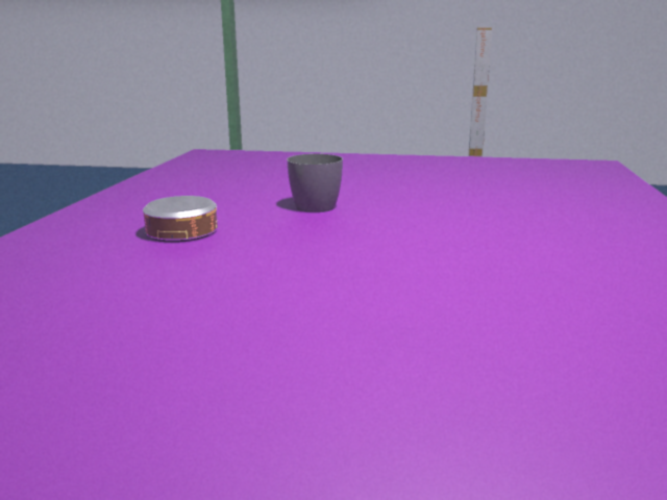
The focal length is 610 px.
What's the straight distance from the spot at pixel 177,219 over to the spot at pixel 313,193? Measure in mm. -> 188 millimetres
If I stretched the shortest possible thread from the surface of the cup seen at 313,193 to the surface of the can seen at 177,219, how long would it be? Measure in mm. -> 113 millimetres
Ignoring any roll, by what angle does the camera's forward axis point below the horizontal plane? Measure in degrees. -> 20°
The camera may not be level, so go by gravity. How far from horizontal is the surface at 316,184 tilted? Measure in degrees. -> 83°
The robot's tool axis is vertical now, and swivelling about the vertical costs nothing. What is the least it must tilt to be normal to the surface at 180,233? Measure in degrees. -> 89°
